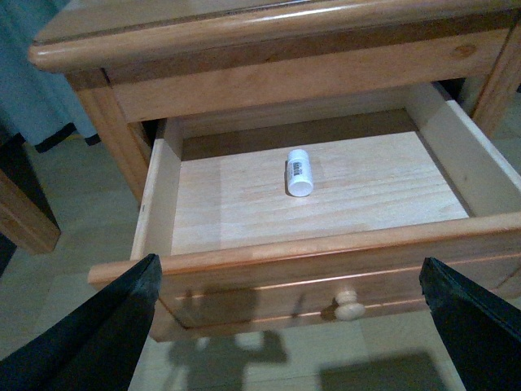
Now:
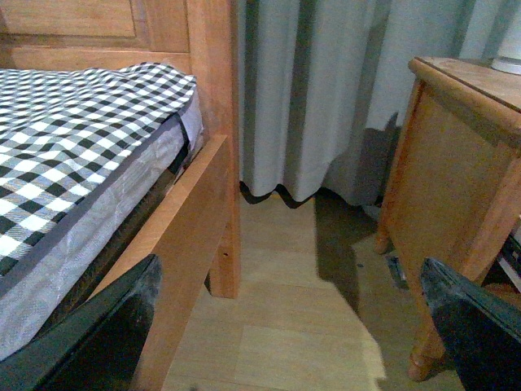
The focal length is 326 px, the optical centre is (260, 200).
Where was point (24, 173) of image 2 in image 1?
out of view
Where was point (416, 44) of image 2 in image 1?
out of view
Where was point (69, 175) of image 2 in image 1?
out of view
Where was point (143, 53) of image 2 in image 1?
out of view
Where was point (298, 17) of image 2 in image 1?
out of view
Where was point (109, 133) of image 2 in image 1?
out of view
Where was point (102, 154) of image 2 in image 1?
out of view
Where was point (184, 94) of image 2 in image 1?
out of view
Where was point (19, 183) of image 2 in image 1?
out of view
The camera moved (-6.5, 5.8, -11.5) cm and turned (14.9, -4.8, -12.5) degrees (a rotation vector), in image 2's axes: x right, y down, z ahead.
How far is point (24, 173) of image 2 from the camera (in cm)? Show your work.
Match in image 1: out of view, so can't triangulate
Depth ~ 21.1 cm
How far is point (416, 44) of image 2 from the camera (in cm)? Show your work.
Match in image 1: out of view, so can't triangulate
Depth ~ 78.9 cm
